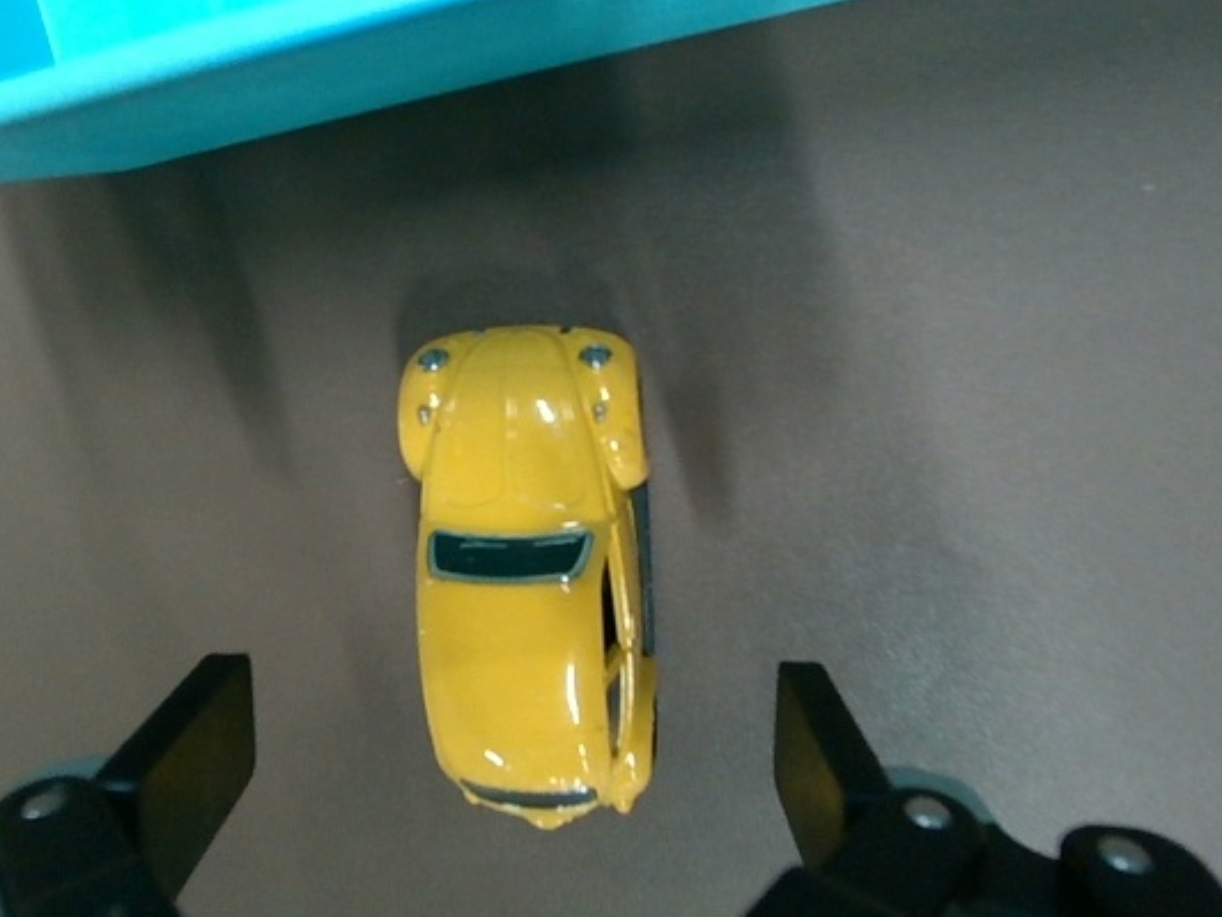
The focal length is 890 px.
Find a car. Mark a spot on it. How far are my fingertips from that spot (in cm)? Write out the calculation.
Where the fingertips would meet: pixel (516, 712), depth ~ 16.4 cm
Car: pixel (520, 548), depth ~ 16.0 cm
Ahead = object depth - fingertip depth = 16.0 - 16.4 = -0.4 cm
Right of the fingertips ~ 0.1 cm
Down from the fingertips ~ -3.1 cm
Distance = sqrt(ahead**2 + right**2 + down**2) = sqrt((-0.4)**2 + 0.1**2 + (-3.1)**2) = 3.1 cm
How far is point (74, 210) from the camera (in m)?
0.191
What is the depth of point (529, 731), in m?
0.161
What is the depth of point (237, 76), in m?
0.096
